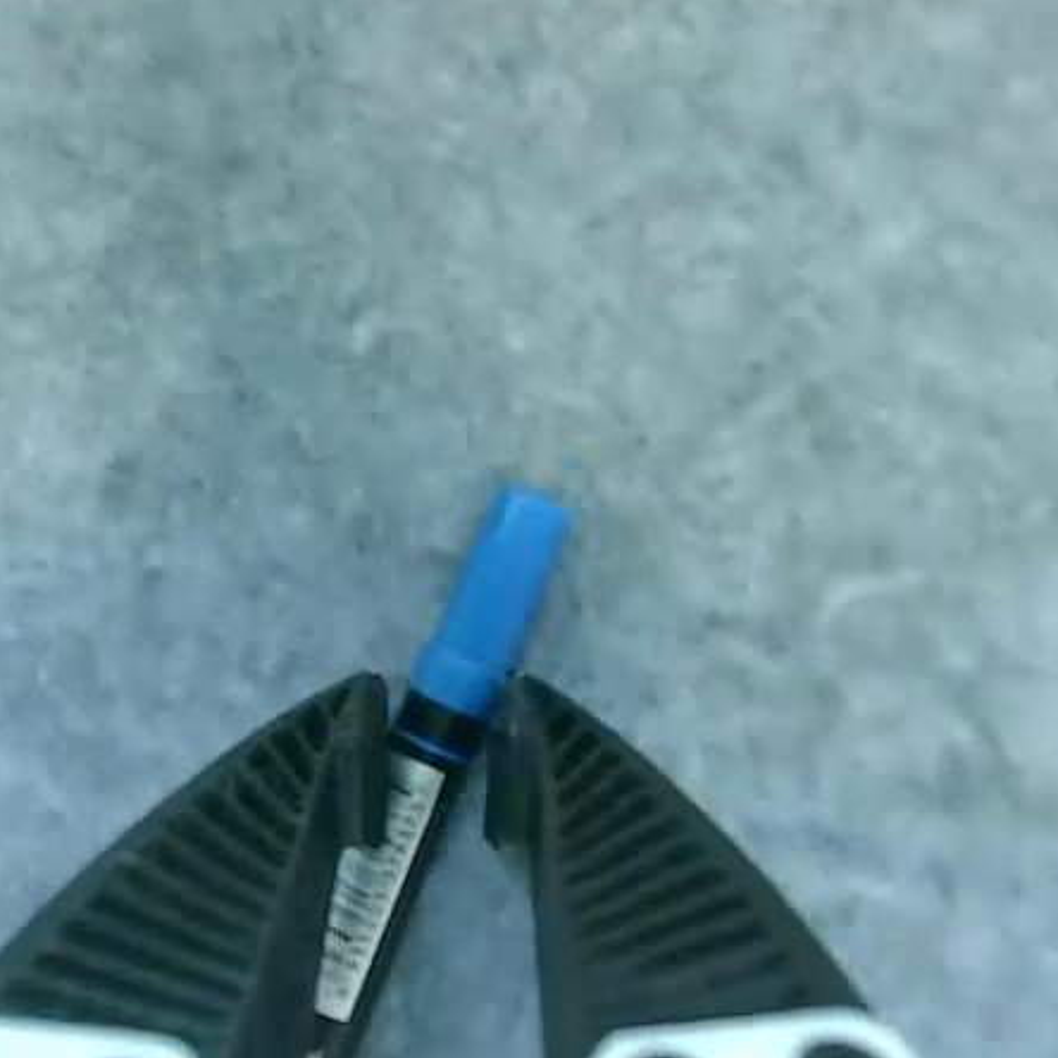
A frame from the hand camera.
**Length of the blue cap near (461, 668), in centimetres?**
2.8 centimetres

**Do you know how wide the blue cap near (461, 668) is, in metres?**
0.010 metres

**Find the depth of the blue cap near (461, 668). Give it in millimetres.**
133 millimetres

